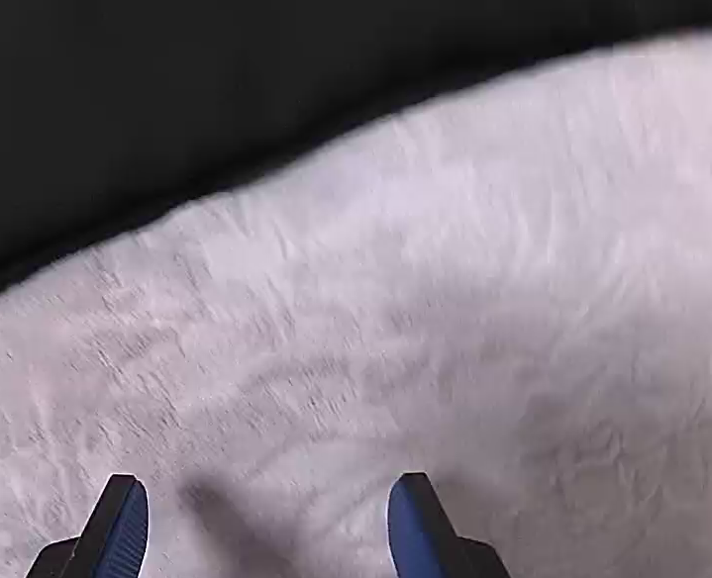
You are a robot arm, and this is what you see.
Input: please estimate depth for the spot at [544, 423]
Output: Roughly 0.140 m.
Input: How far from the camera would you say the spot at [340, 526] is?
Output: Roughly 0.140 m.
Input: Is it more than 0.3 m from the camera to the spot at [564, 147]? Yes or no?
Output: No.
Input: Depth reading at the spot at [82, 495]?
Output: Roughly 0.144 m.
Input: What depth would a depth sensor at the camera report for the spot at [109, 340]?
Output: Roughly 0.145 m.
